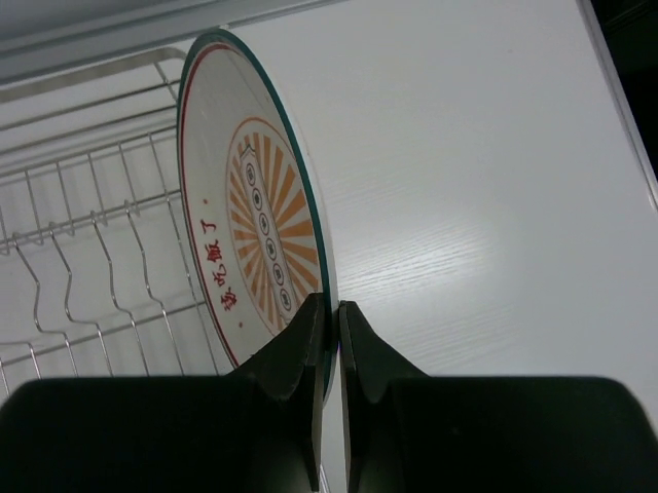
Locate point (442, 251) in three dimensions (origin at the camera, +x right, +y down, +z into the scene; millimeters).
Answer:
(108, 0, 411)

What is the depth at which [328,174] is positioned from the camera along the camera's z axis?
0.415 meters

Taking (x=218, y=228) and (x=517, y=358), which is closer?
(x=218, y=228)

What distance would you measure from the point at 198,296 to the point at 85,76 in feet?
0.853

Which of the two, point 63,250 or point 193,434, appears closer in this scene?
point 193,434

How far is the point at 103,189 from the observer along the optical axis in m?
0.402

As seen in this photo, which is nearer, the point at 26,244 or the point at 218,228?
the point at 218,228

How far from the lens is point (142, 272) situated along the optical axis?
0.395m

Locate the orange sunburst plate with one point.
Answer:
[253,236]

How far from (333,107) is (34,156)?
307 mm

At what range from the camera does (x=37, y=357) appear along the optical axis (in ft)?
1.252

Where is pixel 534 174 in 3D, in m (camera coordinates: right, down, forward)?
(0.209, -0.082, 0.425)

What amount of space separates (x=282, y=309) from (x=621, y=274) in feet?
1.273

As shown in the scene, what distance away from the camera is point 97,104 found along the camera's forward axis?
0.411m

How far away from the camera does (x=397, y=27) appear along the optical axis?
0.437 metres

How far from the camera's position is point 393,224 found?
1.352 feet

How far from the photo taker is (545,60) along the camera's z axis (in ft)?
1.444

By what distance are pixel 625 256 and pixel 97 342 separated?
0.542 m
